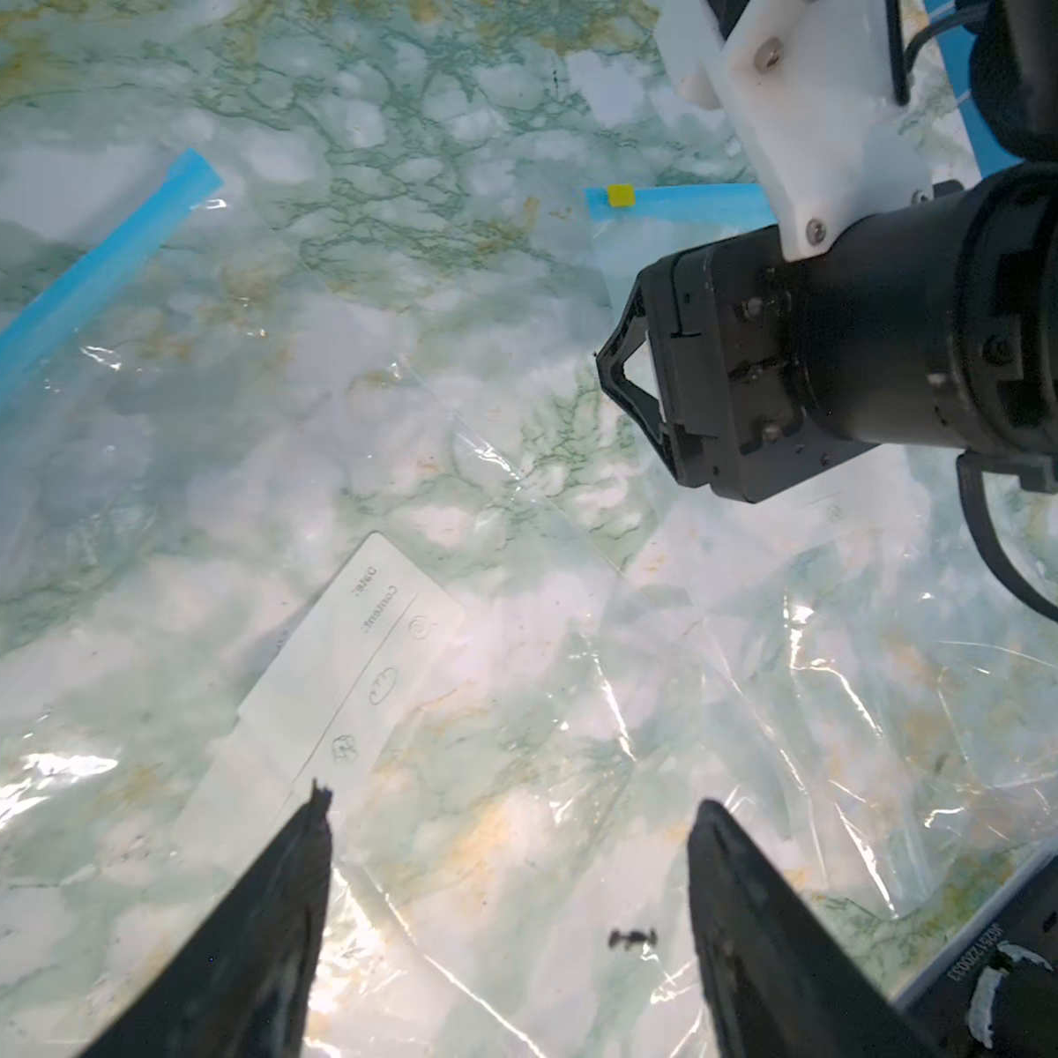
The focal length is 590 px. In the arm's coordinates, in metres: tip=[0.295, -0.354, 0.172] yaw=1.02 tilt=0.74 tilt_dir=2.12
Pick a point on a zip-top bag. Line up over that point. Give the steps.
Zip-top bag: at (85, 596)
Spot straight below the gripper: (352, 702)
Error right in the image ≈ -0.094 m
Error up in the image ≈ 0.038 m
Image right, in the arm's axes = (cos(yaw), sin(yaw)) = (cos(1.02), sin(1.02)) = (0.523, 0.852)
Image up, in the arm's axes = (-sin(yaw), cos(yaw)) = (-0.852, 0.523)
Move = error right × image right + error up × image up = -0.094 × (0.523, 0.852) + 0.038 × (-0.852, 0.523) = (-0.082, -0.060) m
Target = tip + move = (0.295, -0.354) + (-0.082, -0.060) = (0.213, -0.414) m
Length of the move = √((-0.082)² + (-0.060)²) = 0.102 m
Lined up before the move (within 0.02 m)? 0.102 ≥ 0.02, so no
